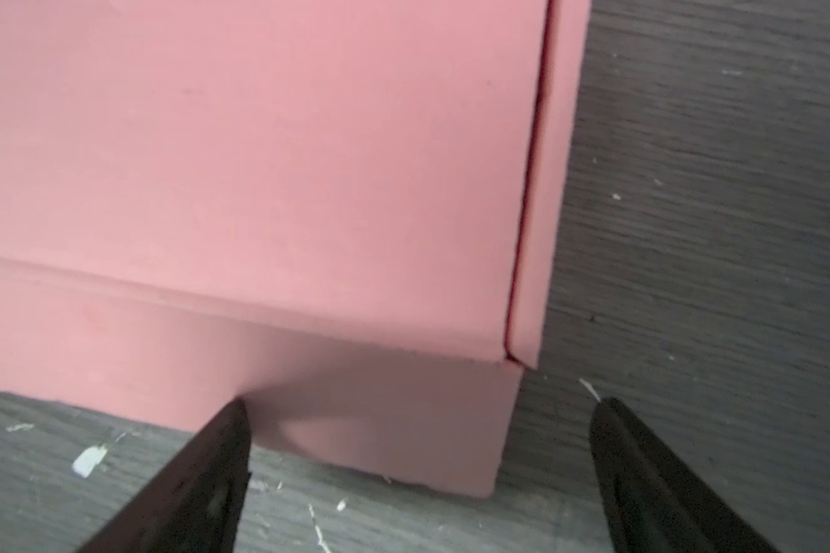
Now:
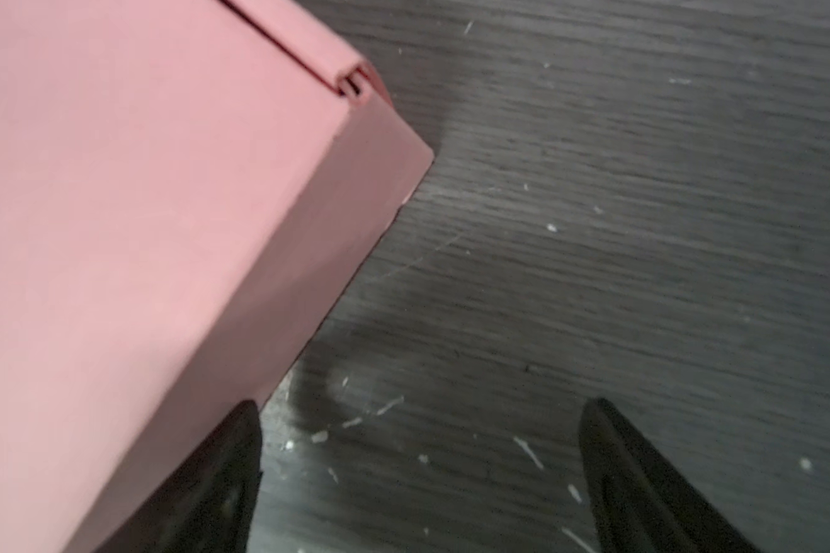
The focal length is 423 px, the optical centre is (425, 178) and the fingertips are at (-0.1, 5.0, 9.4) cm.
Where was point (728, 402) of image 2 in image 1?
[769, 352]
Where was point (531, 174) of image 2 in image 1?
[599, 149]
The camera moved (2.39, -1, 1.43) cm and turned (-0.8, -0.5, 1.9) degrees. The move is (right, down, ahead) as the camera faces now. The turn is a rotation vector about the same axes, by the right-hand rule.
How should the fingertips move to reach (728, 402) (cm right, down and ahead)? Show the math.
Same point in image 1: (769, 352)
Lens distortion: small
Without the rotation = (769, 352) rotated by (0.8, 0.5, -1.9) degrees = (779, 335)
Parallax in y = 335 - 402 = -67 px
Pixels from centre = 335 - 178 = 157 px
Depth = (focal length · move down - pixels from centre · move ahead) / parallax = (423 · (-1) - 157 · 1.43) / (-67) = (-423 - 224.51) / (-67) = -647.51 / (-67) = 9.7 cm
Right of the camera ≈ 7.0 cm
Down from the camera ≈ 4.8 cm
Offset = (right, down, depth) - fingertips = (7.0, 4.8, 9.7) - (-0.1, 5.0, 9.4) = (7.1, -0.2, 0.3) cm
If I closed now, would that point be between the fingertips? no
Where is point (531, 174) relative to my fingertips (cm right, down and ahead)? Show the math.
Same point in image 1: (599, 149)
Lens distortion: small
Without the rotation = (599, 149) rotated by (0.8, 0.5, -1.9) degrees = (602, 137)
Parallax in x = 602 - 531 = 71 px
Pixels from centre = 602 - 425 = 177 px
Depth = (focal length · move right - pixels from centre · move ahead) / parallax = (423 · 2.39 - 177 · 1.43) / 71 = (1010.97 - 253.11) / 71 = 757.86 / 71 = 10.7 cm
Right of the camera = (x - centre x) · depth / focal length = (531 - 425) · 10.7 / 423 = 2.7 cm
Down from the camera = (y - centre y) · depth / focal length = (174 - 178) · 10.7 / 423 = -0.1 cm
Offset = (right, down, depth) - fingertips = (2.7, -0.1, 10.7) - (-0.1, 5.0, 9.4) = (2.8, -5.1, 1.3) cm
If I closed now, would that point be between the fingertips? no
